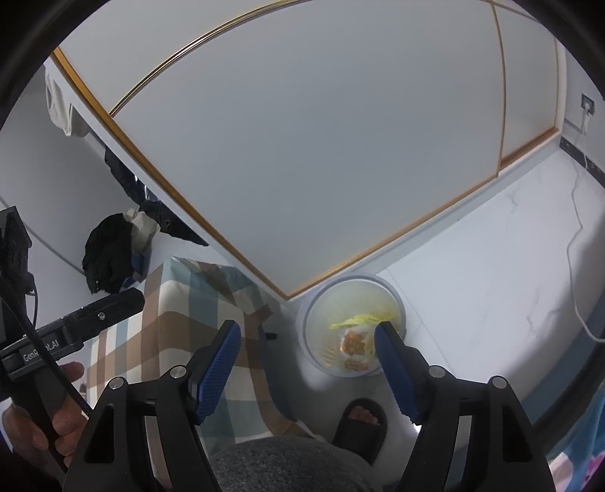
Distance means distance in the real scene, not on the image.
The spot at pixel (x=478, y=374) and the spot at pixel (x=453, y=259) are 34 cm apart.
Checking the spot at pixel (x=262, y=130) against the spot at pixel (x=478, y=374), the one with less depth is the spot at pixel (x=262, y=130).
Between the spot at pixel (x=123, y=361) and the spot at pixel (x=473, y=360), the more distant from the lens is the spot at pixel (x=473, y=360).
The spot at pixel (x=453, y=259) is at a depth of 59 cm.
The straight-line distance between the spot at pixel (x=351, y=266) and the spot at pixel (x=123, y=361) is 57 cm.
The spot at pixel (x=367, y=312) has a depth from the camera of 51 cm.
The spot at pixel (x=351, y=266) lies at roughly 59 cm from the camera.
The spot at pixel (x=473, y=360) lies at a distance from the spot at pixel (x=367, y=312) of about 32 cm.
